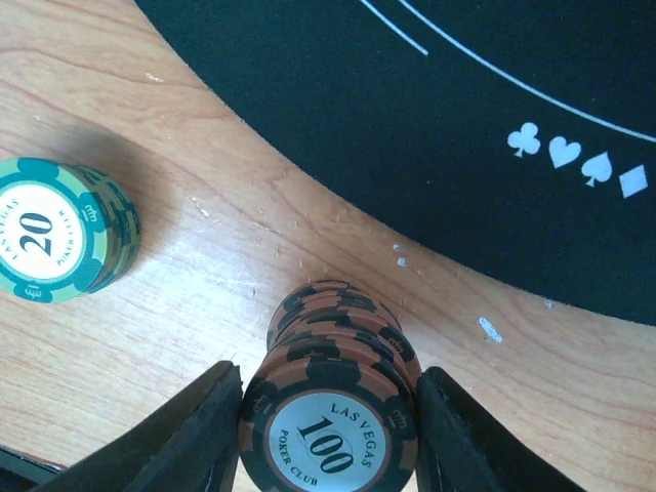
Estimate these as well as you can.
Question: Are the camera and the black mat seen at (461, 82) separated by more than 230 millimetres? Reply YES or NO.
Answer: NO

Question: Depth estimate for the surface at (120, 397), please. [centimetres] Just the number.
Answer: 13.9

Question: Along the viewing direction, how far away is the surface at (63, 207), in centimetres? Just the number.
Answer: 10.6

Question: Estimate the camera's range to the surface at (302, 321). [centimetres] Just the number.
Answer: 10.2

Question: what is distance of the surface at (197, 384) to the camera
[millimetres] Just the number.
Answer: 75

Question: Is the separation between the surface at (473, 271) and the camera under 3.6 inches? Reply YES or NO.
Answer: NO

